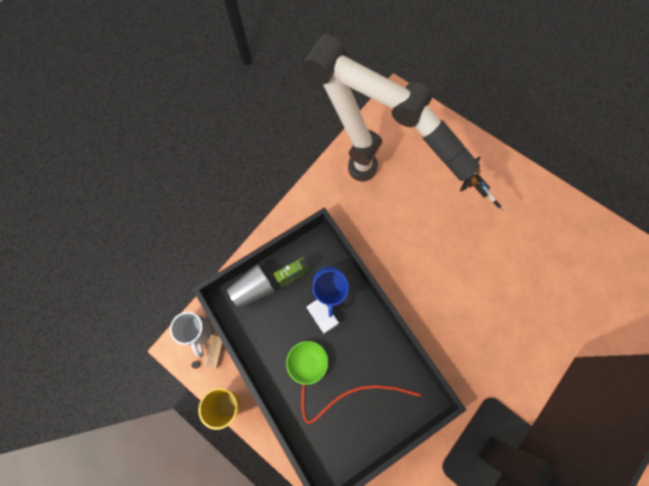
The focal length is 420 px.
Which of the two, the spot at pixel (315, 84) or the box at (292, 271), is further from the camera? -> The spot at pixel (315, 84)
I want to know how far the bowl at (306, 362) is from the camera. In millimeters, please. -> Around 1057 millimetres
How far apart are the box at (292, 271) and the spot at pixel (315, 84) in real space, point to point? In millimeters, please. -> Around 1411 millimetres
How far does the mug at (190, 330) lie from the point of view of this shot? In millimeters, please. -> Around 1097 millimetres
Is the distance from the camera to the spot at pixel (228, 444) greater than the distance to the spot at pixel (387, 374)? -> Yes
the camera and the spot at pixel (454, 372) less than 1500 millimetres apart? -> Yes
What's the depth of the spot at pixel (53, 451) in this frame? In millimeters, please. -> Around 953 millimetres
